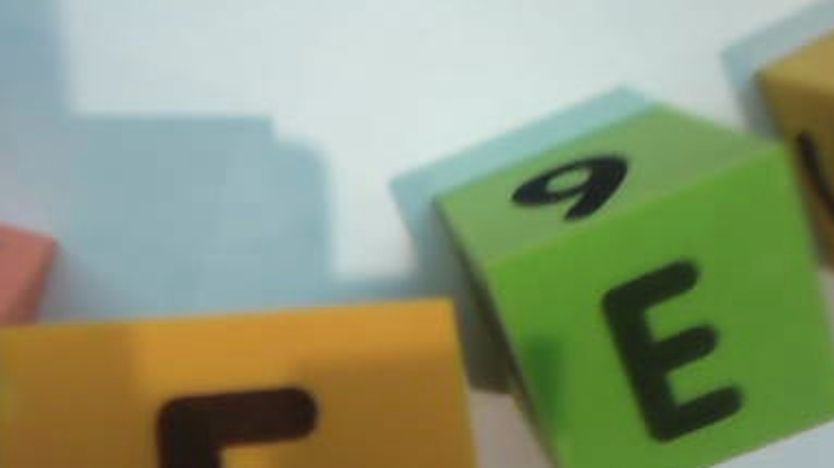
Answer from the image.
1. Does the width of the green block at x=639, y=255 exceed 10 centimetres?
No
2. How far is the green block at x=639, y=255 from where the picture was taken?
157 millimetres
